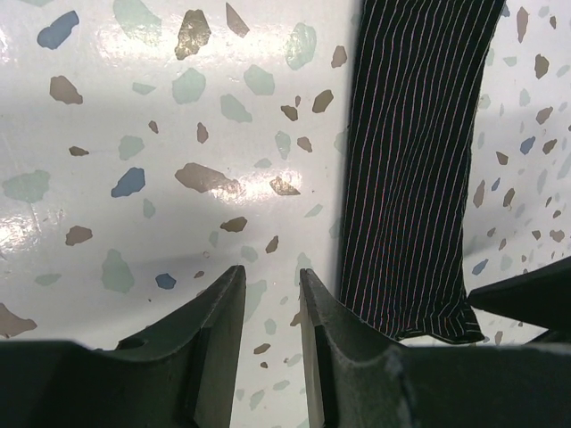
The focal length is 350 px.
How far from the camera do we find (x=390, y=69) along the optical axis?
7.21 inches

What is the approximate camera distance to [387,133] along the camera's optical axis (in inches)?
7.65

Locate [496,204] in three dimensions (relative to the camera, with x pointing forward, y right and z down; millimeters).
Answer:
(272, 162, -10)

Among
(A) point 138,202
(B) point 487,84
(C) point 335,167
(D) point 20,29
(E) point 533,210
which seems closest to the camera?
(D) point 20,29

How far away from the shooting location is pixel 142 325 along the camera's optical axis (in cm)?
16.4

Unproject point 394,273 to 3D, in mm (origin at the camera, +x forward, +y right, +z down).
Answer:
(224, 67, 36)

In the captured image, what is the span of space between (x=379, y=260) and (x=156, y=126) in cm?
14.8

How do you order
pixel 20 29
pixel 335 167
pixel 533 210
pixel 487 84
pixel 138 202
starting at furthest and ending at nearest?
pixel 533 210
pixel 487 84
pixel 335 167
pixel 138 202
pixel 20 29

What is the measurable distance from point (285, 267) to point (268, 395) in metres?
0.09

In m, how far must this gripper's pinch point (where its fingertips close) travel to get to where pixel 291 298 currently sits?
0.06

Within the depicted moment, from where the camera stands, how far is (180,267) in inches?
6.49

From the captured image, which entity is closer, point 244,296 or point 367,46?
point 244,296

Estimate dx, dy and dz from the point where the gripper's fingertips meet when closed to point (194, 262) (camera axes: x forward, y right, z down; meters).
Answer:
(0.019, -0.038, -0.002)

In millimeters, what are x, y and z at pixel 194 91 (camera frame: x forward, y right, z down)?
(146, -40, -53)

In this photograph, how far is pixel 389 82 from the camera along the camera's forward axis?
7.29 inches

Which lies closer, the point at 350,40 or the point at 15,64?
the point at 15,64

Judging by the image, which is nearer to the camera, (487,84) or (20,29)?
(20,29)

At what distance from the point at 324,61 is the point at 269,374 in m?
0.18

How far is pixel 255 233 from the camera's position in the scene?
7.03 inches

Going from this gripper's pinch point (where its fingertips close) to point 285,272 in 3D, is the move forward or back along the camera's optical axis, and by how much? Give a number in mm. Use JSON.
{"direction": "forward", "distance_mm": 46}

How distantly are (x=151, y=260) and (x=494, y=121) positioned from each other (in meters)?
0.24

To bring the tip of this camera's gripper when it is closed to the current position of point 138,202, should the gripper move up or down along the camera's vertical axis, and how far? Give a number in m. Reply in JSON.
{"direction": "up", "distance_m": 0.030}

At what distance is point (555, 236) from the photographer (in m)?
0.33

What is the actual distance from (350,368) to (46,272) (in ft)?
0.47

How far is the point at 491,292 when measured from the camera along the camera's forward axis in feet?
0.72

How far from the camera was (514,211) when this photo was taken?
0.942 ft

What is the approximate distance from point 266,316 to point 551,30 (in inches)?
10.89
